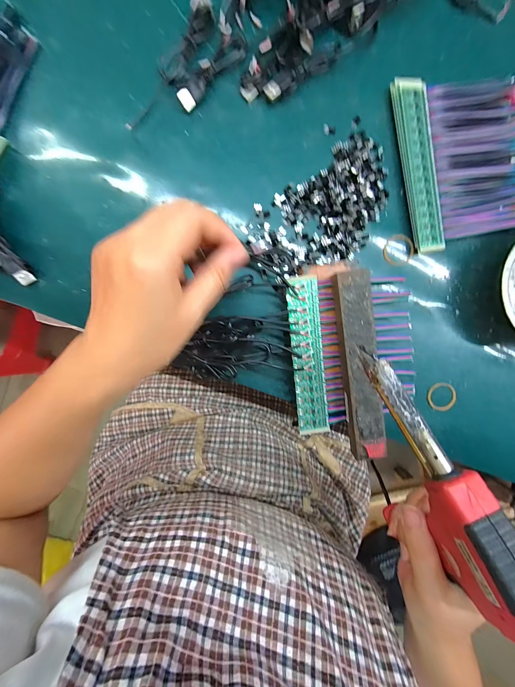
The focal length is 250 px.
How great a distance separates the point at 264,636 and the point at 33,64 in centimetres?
51.7

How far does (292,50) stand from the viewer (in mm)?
250

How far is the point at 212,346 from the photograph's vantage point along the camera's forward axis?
0.26 meters

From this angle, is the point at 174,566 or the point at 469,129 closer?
the point at 174,566

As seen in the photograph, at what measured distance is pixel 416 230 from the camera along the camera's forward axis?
0.890 feet

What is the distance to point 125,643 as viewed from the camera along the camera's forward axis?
12.9cm

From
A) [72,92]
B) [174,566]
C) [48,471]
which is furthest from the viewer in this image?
[72,92]

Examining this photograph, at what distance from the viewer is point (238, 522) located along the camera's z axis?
207 mm

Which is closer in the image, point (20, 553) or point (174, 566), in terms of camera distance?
point (174, 566)

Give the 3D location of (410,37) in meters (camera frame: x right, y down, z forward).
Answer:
(0.160, -0.321, 0.267)

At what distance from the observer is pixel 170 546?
17.9 cm

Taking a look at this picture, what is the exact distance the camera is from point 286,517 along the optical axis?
0.24 meters

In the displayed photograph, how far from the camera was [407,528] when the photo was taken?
198 millimetres

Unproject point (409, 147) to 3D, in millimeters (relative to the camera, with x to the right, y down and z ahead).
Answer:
(156, -200, 261)

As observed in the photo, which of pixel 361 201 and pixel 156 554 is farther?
pixel 361 201

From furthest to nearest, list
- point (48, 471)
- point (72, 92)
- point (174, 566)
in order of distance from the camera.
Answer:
point (72, 92) > point (48, 471) > point (174, 566)

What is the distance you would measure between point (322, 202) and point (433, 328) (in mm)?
188

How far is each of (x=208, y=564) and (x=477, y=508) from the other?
17.5 centimetres

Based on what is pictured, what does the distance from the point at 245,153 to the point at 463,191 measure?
24.0 cm

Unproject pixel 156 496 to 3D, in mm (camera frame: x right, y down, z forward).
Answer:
(-110, 165, 275)

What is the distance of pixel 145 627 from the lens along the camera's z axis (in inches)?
5.41

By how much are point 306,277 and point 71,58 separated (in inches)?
12.37

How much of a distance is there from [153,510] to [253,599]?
0.10 m
